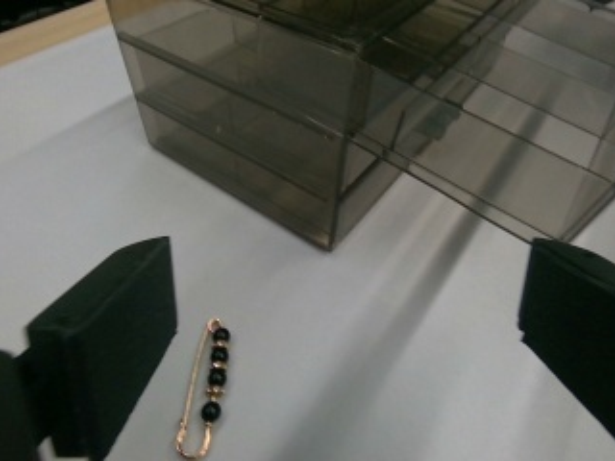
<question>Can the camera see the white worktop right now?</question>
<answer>yes</answer>
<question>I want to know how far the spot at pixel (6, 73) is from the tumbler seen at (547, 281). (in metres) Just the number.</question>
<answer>not visible</answer>
